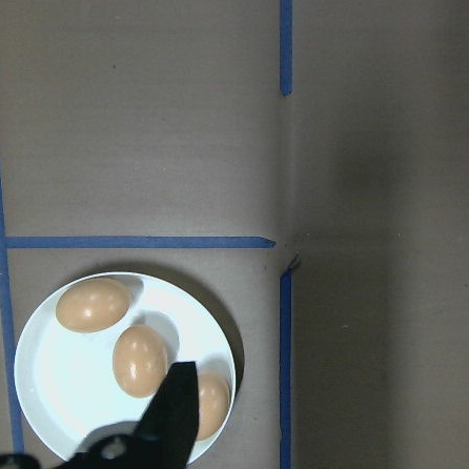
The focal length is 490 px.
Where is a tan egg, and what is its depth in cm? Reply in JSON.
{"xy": [94, 303], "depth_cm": 37.2}
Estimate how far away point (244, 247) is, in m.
0.40
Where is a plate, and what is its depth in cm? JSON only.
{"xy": [69, 394], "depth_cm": 41.7}
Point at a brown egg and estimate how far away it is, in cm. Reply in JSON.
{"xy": [140, 353], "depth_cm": 38.3}
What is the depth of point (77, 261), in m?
0.41
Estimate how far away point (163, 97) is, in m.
0.39
